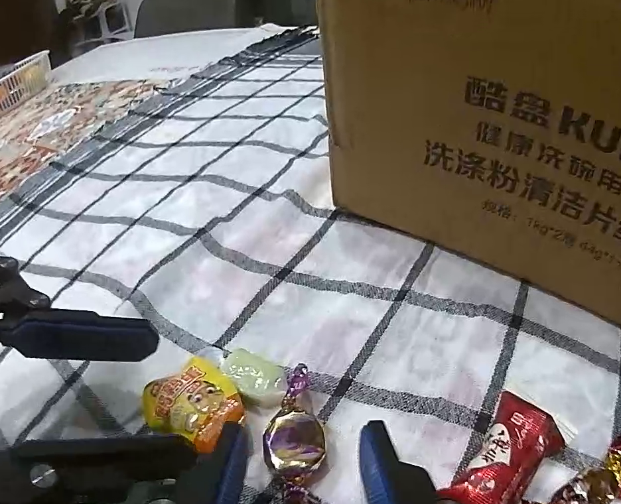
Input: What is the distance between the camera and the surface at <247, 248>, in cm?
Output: Approx. 21.7 cm
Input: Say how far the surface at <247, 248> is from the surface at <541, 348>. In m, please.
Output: Approx. 0.155 m
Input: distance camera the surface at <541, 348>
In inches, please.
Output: Approx. 6.2 in
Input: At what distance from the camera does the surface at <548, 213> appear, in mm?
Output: Approx. 152 mm
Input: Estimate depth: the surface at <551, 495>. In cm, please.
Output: Approx. 10.9 cm
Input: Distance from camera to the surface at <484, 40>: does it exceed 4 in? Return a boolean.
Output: True
